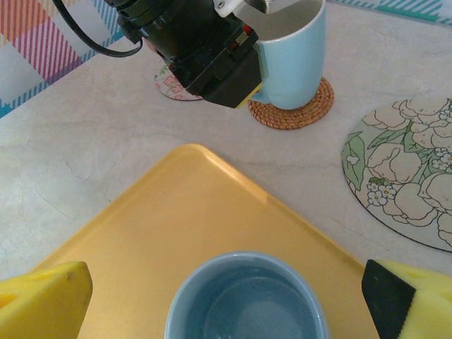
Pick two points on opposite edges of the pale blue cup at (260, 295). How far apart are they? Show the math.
True size ≈ 8.2 cm
Edges: (176, 295), (315, 295)
Size in the image = 315 - 176 = 139 px
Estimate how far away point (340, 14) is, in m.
0.442
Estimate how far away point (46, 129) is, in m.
0.455
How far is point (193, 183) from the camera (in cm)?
31.9
